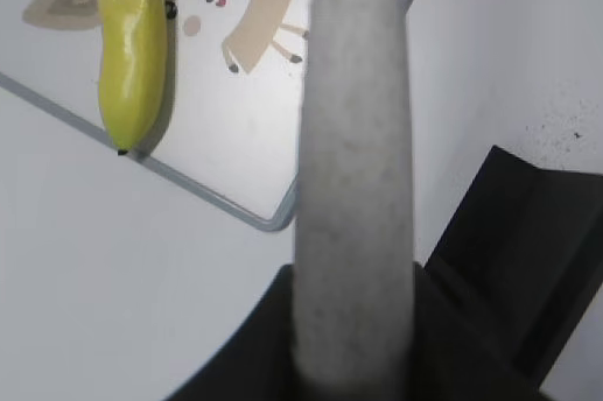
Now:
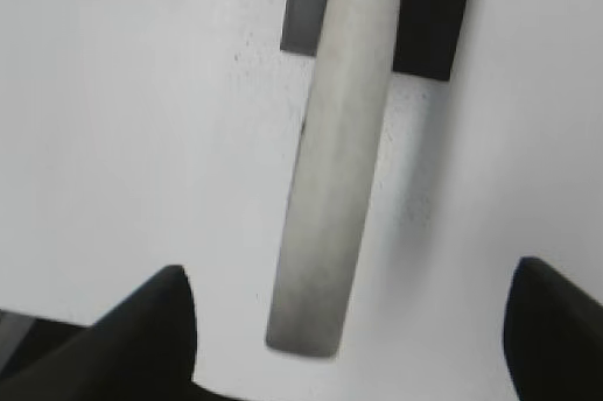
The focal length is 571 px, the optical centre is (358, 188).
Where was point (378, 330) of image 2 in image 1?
out of view
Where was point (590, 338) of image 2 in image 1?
on the gripper
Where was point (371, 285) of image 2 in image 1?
out of view
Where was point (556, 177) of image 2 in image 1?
out of view
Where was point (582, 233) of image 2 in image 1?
out of view
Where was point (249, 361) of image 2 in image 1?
out of view
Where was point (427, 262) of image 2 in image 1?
out of view
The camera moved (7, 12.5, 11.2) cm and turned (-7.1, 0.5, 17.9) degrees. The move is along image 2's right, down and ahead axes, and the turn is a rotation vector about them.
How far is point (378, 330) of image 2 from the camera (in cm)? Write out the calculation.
Same point in image 1: out of view, so can't triangulate
Depth ≈ 29.2 cm
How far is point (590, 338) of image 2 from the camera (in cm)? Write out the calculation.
Same point in image 1: it moves with the camera, so can't triangulate
Depth ≈ 8.7 cm
